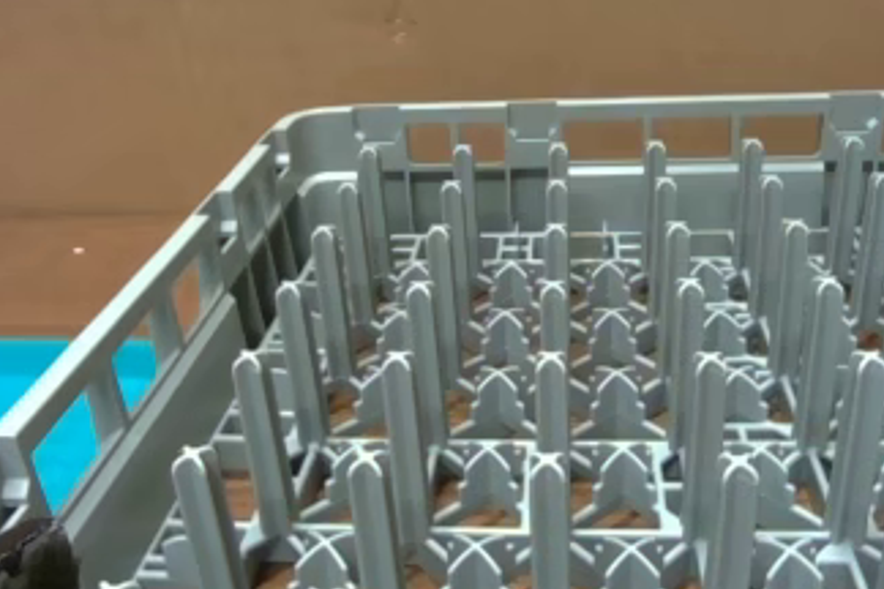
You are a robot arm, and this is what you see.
The dish rack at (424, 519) right of the gripper? (Y/N)

N

Along the approach direction, how far must the gripper still advance to reach the dish rack in centimetres?

~18.2 centimetres

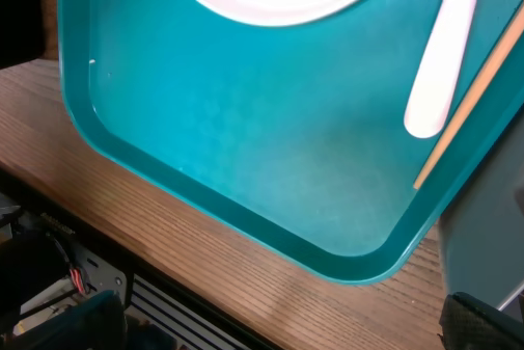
The wooden stick right of the gripper? (Y/N)

Y

Along the approach direction, how far must the gripper still advance to reach the wooden stick in centimetres?

~10.6 centimetres

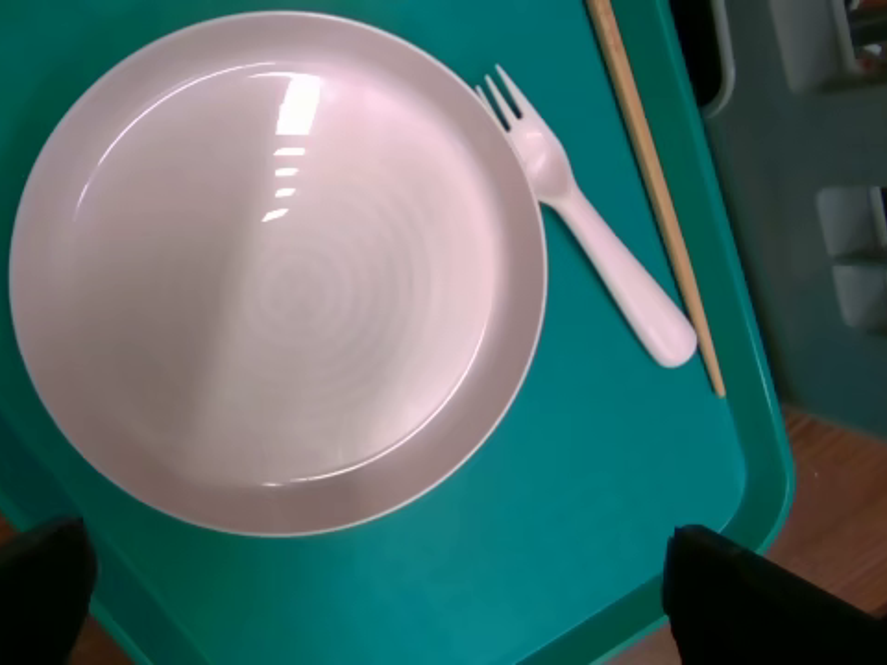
The fork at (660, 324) right of the gripper? (Y/N)

Y

Along the approach direction, how far must the gripper still advance to reach the white plate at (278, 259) in centimetres?

~14.2 centimetres

